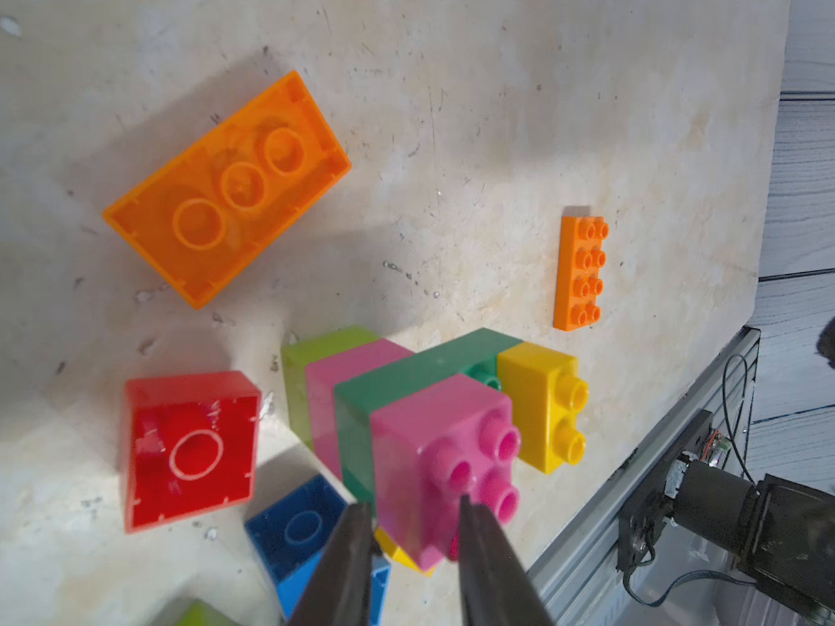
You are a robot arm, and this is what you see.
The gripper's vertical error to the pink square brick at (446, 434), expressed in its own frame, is 0.019 metres up.
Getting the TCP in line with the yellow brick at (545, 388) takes 0.039 metres right and 0.011 metres up.
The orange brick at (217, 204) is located 0.089 metres from the end effector's fingertips.
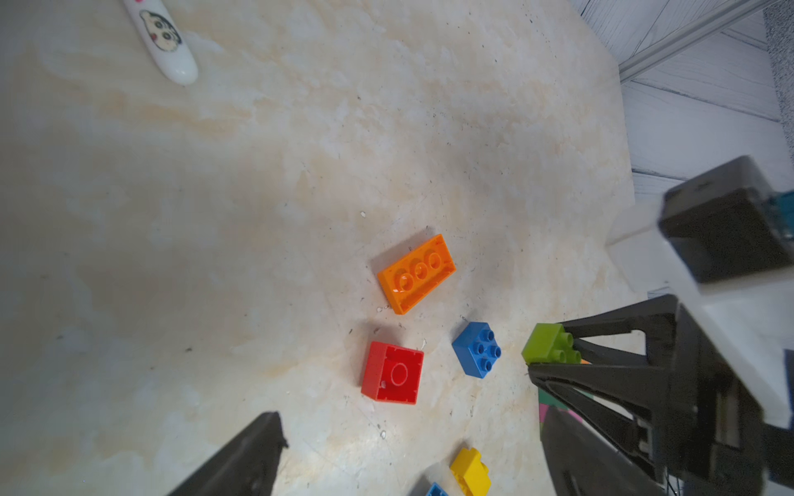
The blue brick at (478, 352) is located 0.137 metres from the end effector's fingertips.
